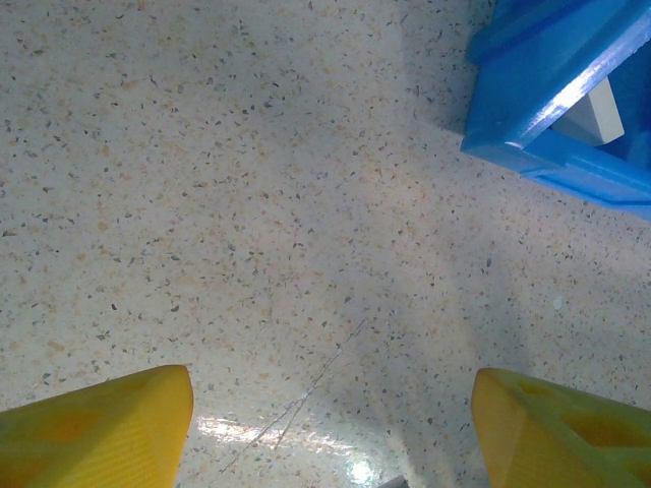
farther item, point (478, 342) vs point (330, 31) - point (478, 342)
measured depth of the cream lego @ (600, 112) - 0.22 m
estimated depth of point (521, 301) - 0.26 m
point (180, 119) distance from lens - 0.19 m
